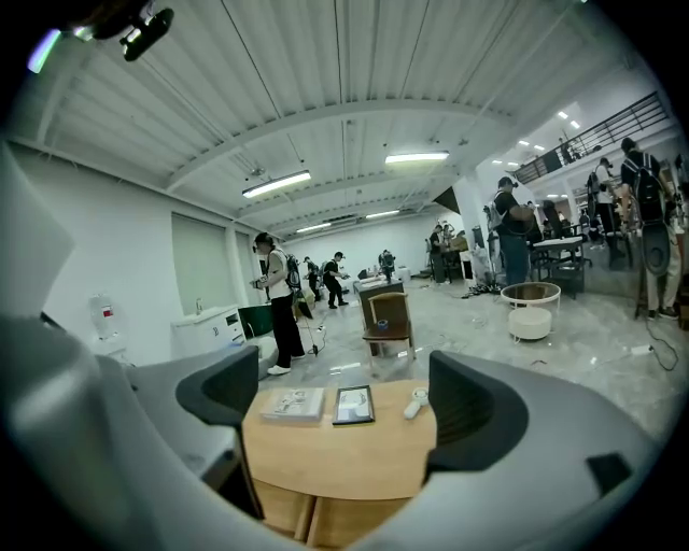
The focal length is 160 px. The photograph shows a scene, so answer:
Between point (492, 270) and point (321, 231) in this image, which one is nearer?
point (492, 270)

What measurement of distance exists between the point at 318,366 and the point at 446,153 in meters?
3.780

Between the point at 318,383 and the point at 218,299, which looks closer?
the point at 318,383

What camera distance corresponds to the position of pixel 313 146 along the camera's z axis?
2087 millimetres

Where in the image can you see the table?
(346, 446)

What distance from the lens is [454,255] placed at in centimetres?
409.6

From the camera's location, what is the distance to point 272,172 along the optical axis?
246.0cm

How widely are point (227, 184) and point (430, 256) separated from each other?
5.012 m

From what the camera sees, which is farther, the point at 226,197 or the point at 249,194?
the point at 226,197

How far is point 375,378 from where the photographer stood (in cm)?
131.8

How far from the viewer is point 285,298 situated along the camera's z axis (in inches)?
69.55

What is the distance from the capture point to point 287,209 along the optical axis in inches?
161.45

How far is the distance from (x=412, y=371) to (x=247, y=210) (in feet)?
14.124

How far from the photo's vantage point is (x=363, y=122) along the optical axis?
1736mm

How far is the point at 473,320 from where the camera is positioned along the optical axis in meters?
1.772

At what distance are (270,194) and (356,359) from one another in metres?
3.522

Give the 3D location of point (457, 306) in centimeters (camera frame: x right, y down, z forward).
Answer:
(193.4, 57.3, 239.0)

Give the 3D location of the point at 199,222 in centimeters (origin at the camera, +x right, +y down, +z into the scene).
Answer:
(-297.0, -104.4, 268.8)
